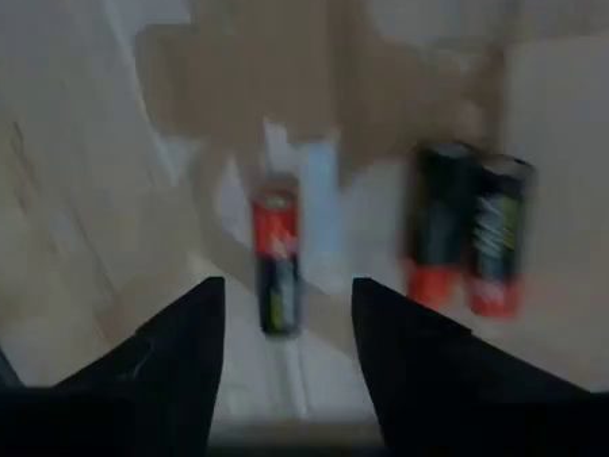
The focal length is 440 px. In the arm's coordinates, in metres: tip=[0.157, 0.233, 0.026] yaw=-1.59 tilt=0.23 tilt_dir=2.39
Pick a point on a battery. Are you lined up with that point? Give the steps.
Battery: pixel (275, 204)
Going straight down, the gripper lands at: (295, 246)
Error right in the picture ≈ -0.007 m
Error up in the picture ≈ 0.012 m
Picture right, in the arm's axes = (cos(yaw), sin(yaw)) = (cos(-1.59), sin(-1.59)) = (-0.019, -1.000)
Picture up, in the arm's axes = (-sin(yaw), cos(yaw)) = (1.000, -0.019)
Move = error right × picture right + error up × picture up = -0.007 × (-0.019, -1.000) + 0.012 × (1.000, -0.019) = (0.012, 0.007) m
Target = tip + move = (0.157, 0.233) + (0.012, 0.007) = (0.169, 0.240) m
Length of the move = √(0.012² + 0.007²) = 0.014 m
Lined up (within 0.02 m)? 0.014 < 0.02, so yes
